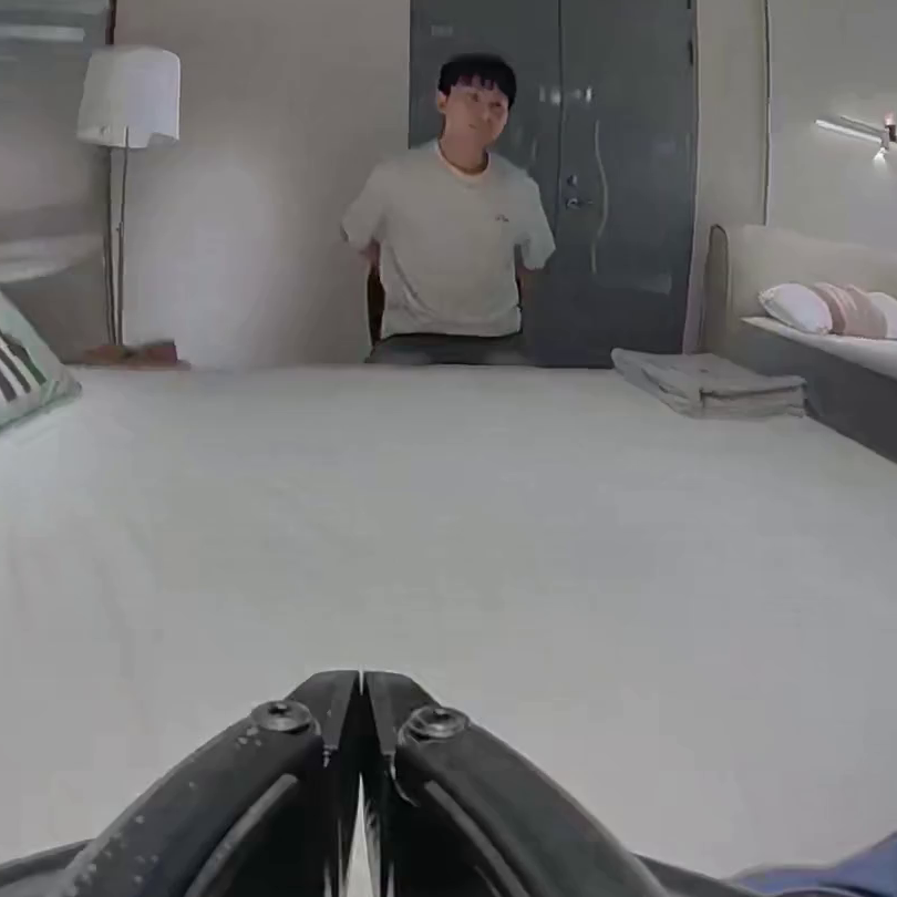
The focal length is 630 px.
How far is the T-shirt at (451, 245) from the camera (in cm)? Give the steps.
Real size ≈ 48.6 cm
Endpoints: (421, 147), (480, 336)
Size in pixels = √((480 - 421)² + (336 - 147)²) = 198 px
Distance = focal length · real size / size in pixels = 630 · 48.6 / 198 = 154.6 cm
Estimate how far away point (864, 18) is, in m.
2.41
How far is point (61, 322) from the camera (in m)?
2.18
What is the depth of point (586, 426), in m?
0.97
